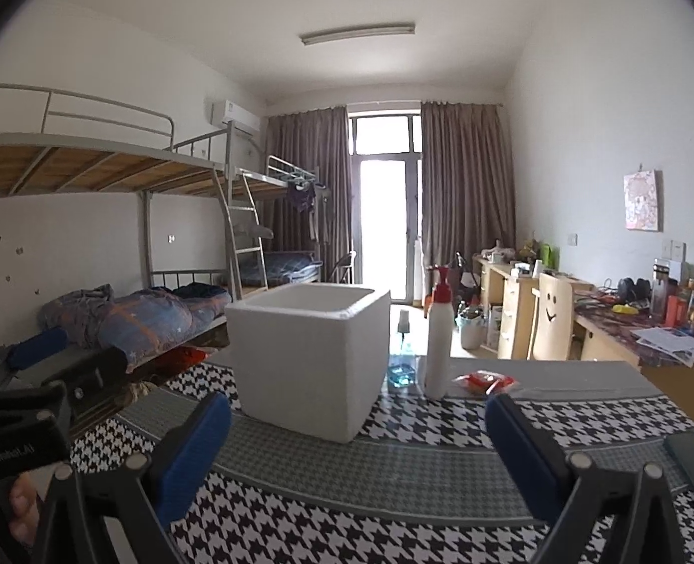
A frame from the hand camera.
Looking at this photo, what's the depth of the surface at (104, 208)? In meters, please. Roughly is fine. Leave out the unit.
1.84

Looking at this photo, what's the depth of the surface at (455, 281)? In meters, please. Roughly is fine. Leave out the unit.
3.23

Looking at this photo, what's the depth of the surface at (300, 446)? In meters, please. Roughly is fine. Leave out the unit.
0.33

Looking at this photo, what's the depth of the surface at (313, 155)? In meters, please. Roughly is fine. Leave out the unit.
3.92

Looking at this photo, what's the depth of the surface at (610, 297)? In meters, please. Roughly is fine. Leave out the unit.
1.00

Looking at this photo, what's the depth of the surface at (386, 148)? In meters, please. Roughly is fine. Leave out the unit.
3.88

